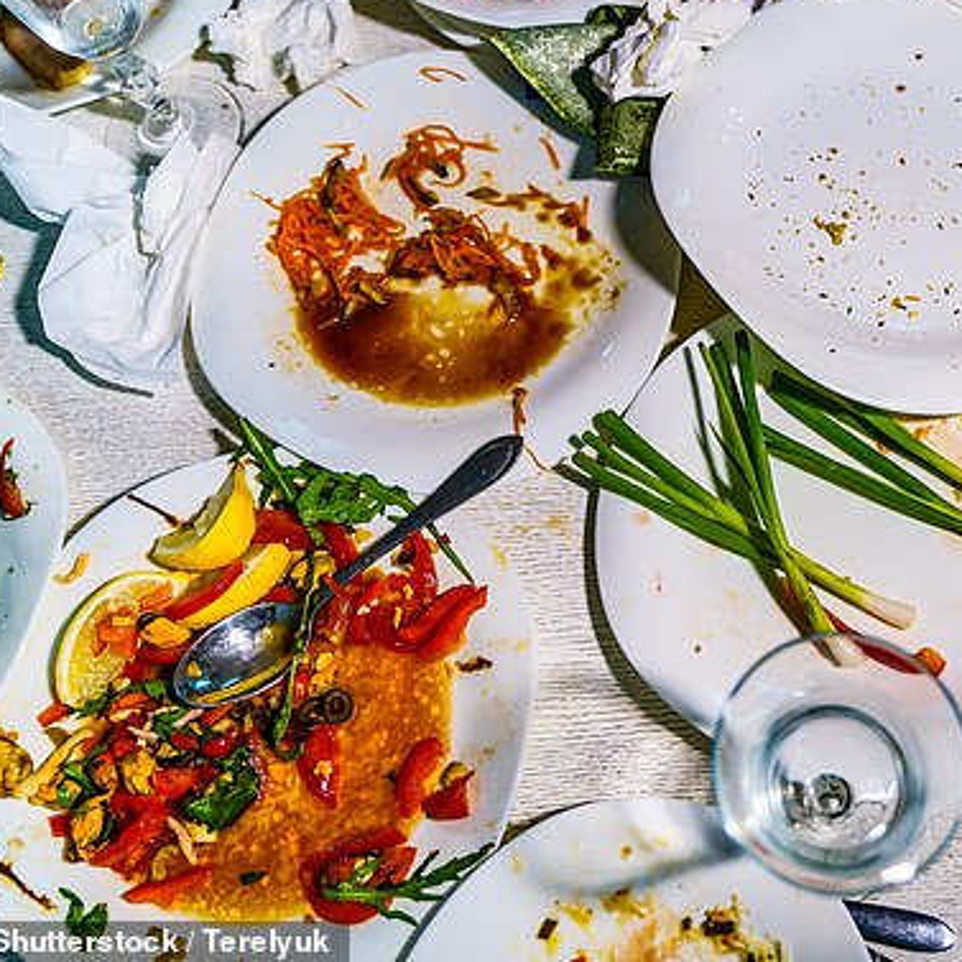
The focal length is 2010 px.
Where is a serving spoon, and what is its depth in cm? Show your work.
Position in the image: (289, 623)
Edges: (179, 700), (521, 440)
Span in pixels = sqrt((521 - 179)^2 + (700 - 440)^2) = 430 px
Real span ≈ 18.4 cm
Distance = focal length * real span / span in pixels = 2010 * 18.4 / 430 = 86.0 cm
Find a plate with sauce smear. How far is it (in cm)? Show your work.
Position in the image: (427, 276)
Edges: (202, 266), (672, 287)
Span in pixels = sqrt((672 - 202)^2 + (287 - 266)^2) = 470 px
Real span ≈ 22.5 cm
Distance = focal length * real span / span in pixels = 2010 * 22.5 / 470 = 96.2 cm
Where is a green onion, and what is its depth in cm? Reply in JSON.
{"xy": [917, 450], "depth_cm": 90.4}
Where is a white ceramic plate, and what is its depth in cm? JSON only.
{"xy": [899, 560], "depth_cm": 90.5}
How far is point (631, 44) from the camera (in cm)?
94.7
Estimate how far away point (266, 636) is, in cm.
86.7
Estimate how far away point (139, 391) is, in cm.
94.5
